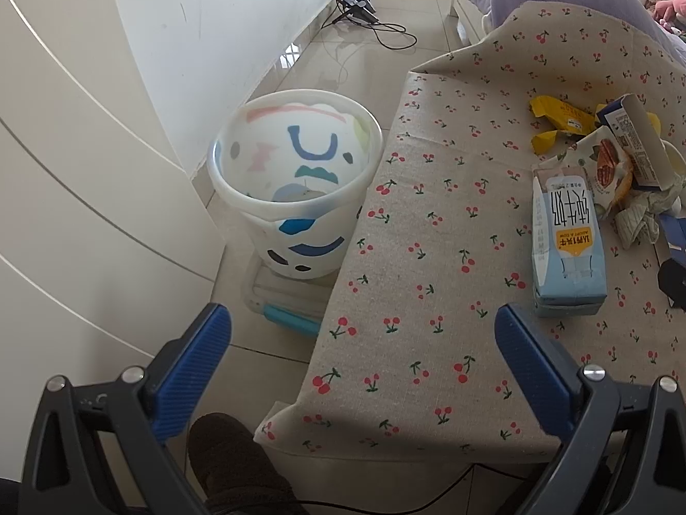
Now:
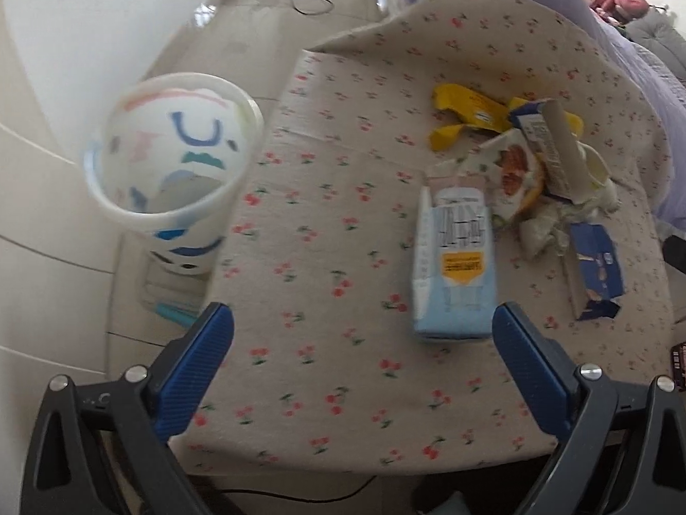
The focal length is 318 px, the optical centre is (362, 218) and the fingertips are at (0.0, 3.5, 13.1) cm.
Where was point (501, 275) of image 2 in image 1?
[606, 252]
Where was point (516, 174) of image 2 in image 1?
[609, 166]
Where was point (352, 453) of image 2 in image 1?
[474, 424]
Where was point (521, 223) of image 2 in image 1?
[617, 215]
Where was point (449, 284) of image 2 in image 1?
[564, 256]
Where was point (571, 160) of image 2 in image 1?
[654, 150]
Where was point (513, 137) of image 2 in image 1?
[603, 133]
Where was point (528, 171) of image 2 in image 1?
[619, 162]
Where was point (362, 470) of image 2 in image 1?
[478, 446]
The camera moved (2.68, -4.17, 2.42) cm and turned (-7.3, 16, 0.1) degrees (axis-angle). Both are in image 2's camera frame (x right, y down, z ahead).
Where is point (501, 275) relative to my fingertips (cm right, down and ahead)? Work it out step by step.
Same point in image 1: (606, 252)
Lens distortion: too large to triangulate
Depth: about 24.8 cm
Right of the camera: about 11.9 cm
Down from the camera: about 4.9 cm
From the fingertips = (right, down, depth) - fingertips = (11.9, 4.9, 24.8) - (0.0, 3.5, 13.1) = (11.9, 1.4, 11.7) cm
Is that point where the fingertips would close? no
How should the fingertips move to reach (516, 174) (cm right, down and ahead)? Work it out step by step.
Same point in image 1: (609, 166)
Lens distortion: too large to triangulate
Depth: about 24.1 cm
Right of the camera: about 12.9 cm
Down from the camera: about -3.7 cm
From the fingertips = (right, down, depth) - fingertips = (12.9, -3.7, 24.1) - (0.0, 3.5, 13.1) = (12.9, -7.2, 11.0) cm
Is that point where the fingertips would close? no
